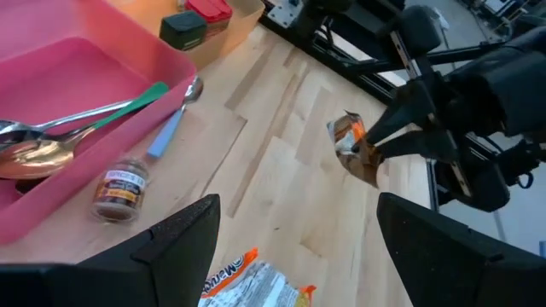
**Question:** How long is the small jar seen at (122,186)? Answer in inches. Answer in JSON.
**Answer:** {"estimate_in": 2.4}

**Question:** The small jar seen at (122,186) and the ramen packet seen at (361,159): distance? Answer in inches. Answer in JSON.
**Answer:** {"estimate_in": 8.6}

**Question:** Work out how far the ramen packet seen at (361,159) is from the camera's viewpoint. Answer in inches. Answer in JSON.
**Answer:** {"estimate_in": 9.9}

